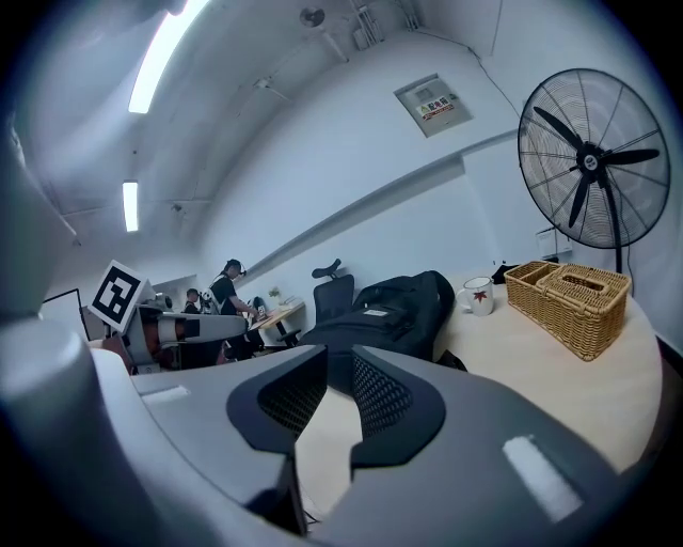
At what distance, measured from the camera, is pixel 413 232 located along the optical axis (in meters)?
1.300

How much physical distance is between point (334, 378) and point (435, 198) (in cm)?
142.3

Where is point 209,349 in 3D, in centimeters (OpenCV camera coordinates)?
(-15.6, 9.5, 14.6)

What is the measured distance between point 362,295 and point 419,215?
1.024 meters

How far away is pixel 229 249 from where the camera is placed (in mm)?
2392

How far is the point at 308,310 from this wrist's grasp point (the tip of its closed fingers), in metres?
2.016

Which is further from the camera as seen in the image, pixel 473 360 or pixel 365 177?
pixel 365 177

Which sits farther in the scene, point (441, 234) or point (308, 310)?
point (308, 310)

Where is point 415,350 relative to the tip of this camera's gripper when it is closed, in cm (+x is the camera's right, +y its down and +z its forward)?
(13.2, 8.7, 13.8)

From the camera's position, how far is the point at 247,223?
2.045m

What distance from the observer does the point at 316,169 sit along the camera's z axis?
4.637 ft

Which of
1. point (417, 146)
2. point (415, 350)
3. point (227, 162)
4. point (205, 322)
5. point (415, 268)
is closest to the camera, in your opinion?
point (205, 322)

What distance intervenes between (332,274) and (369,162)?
1.078 m

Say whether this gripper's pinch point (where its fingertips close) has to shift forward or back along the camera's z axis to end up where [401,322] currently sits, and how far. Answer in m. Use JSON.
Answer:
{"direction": "forward", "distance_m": 0.223}

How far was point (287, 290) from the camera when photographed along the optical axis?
6.932 feet

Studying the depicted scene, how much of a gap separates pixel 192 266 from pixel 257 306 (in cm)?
262.0

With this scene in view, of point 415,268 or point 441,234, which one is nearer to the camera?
point 441,234

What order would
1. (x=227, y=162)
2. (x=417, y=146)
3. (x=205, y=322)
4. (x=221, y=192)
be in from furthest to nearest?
(x=221, y=192) → (x=227, y=162) → (x=417, y=146) → (x=205, y=322)

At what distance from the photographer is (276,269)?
2.127 metres

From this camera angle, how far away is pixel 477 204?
1.014 meters

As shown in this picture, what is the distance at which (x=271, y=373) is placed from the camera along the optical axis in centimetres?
7.0

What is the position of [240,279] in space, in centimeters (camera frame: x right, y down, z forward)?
(-184.5, 18.9, 263.9)

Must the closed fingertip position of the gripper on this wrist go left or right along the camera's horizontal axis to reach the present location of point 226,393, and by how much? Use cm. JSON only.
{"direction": "left", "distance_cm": 4.2}

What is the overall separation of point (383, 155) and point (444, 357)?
4.598 ft

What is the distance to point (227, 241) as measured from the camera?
2.384 meters

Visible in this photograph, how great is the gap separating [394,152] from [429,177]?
1.179 ft

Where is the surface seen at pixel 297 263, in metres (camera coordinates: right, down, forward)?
(-0.555, -0.069, 1.935)
